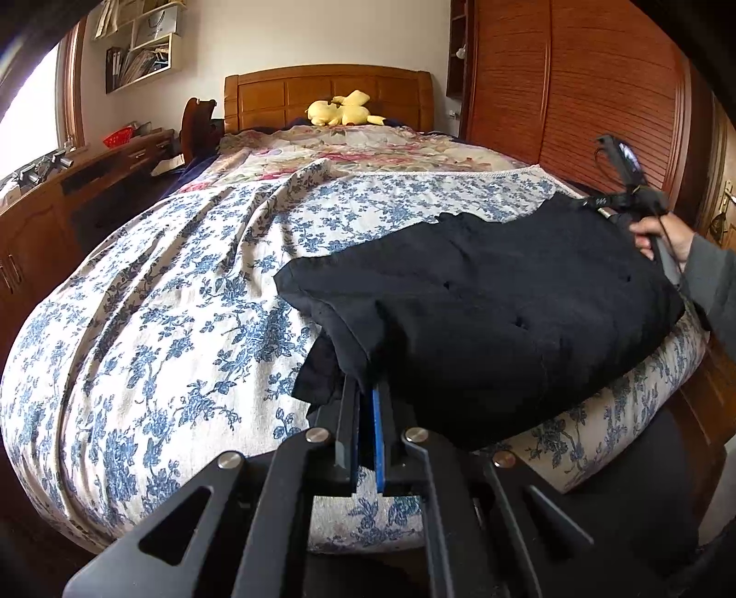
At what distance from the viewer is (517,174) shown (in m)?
0.790

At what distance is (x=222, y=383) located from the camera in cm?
19.2

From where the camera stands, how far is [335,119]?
143.2cm

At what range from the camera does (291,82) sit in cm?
138.8

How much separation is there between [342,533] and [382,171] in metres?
0.852

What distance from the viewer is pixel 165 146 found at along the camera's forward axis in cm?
128.9

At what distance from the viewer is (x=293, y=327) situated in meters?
0.254

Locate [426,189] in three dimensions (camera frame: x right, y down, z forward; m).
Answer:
(0.152, -0.290, 0.655)

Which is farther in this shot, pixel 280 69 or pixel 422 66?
pixel 422 66

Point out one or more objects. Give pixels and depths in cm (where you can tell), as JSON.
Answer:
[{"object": "wardrobe", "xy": [575, 92]}, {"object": "red basket", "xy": [118, 137]}, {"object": "bed", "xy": [138, 299], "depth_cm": 29.1}, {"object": "sideboard", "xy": [92, 175]}, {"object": "black garment", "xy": [483, 313]}]

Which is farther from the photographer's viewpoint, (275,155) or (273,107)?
(273,107)

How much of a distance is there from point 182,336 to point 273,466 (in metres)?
0.243

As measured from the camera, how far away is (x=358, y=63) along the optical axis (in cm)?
143.5

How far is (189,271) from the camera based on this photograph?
0.348 metres

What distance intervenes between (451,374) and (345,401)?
0.192 feet

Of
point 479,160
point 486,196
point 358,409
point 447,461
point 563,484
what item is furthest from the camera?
point 479,160

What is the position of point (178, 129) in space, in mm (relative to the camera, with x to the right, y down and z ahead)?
(-1338, -1261, 1393)

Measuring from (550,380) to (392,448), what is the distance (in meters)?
0.123
